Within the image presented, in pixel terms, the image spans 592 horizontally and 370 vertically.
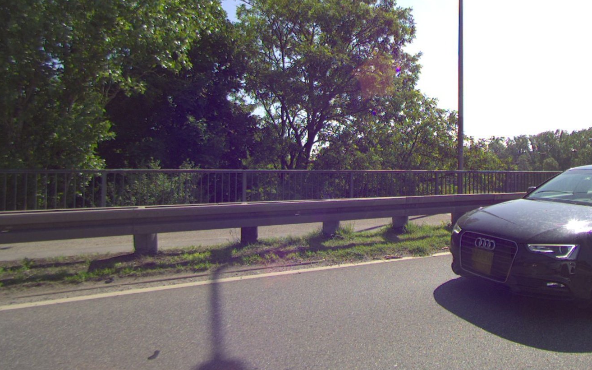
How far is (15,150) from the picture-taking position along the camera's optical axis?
8254mm

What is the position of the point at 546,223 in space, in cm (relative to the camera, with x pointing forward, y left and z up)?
(456, -272, -41)

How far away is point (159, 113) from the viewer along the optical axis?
11.6 meters

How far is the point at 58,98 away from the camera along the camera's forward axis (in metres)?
8.49

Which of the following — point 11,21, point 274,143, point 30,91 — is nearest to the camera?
point 11,21

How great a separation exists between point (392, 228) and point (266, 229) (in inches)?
84.6

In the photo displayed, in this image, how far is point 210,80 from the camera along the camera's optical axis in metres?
13.4

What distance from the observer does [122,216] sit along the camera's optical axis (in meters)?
5.53

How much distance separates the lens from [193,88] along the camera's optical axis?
39.3 ft

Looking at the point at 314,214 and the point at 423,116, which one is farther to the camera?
the point at 423,116

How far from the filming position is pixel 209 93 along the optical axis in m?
12.4

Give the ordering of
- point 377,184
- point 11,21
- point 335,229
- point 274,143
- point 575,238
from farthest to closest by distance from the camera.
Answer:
1. point 274,143
2. point 377,184
3. point 11,21
4. point 335,229
5. point 575,238

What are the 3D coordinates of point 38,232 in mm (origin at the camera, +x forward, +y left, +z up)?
(5133, 2720, -473)

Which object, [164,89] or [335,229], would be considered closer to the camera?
[335,229]

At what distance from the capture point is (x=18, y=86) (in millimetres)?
8308

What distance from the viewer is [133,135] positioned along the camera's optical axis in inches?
500

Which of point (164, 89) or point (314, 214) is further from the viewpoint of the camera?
point (164, 89)

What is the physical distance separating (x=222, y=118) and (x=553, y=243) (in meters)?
10.7

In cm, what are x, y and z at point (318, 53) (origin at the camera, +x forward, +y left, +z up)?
(1181, -62, 340)

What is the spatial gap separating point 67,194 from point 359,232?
17.5ft

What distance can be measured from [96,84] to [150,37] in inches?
78.0

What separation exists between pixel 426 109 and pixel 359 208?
677cm

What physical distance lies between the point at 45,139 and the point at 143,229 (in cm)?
422
